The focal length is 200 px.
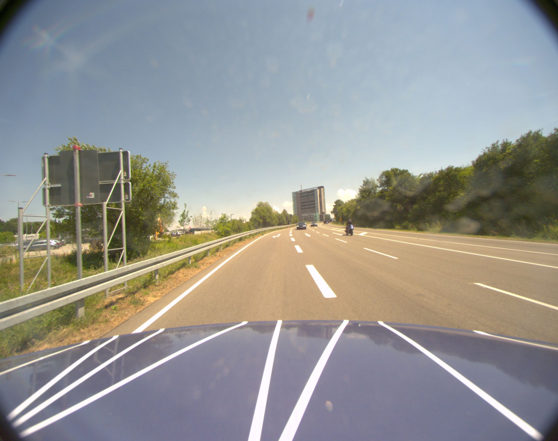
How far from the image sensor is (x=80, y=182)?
3137 millimetres

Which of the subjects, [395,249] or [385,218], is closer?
[395,249]

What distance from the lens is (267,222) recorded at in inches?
2841

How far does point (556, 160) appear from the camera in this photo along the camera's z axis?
1351 cm

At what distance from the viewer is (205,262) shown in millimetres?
8279

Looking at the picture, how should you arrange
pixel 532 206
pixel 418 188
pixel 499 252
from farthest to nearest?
pixel 418 188 → pixel 532 206 → pixel 499 252

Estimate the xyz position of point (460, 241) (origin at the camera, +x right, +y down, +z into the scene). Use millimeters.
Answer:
(11870, 1260, 12906)

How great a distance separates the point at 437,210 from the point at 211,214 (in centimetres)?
3163

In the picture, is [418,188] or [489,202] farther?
[418,188]

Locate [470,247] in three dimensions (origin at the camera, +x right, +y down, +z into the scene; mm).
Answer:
(10025, 1319, 10337)

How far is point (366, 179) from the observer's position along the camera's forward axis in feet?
135

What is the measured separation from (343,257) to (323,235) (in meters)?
13.4

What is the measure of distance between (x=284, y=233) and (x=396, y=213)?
59.5 ft

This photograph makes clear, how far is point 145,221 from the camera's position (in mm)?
13478

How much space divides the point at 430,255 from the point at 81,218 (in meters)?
18.9

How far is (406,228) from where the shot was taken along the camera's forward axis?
26.2 metres

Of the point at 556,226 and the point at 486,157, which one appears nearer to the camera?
the point at 556,226

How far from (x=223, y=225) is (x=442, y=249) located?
3307 cm

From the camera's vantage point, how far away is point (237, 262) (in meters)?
8.39

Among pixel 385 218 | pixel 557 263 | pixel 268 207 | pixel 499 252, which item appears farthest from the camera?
pixel 268 207

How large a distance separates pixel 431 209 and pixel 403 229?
416 centimetres

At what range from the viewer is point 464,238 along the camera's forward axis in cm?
1496

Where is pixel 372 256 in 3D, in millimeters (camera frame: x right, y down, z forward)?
(4073, 1495, 8617)
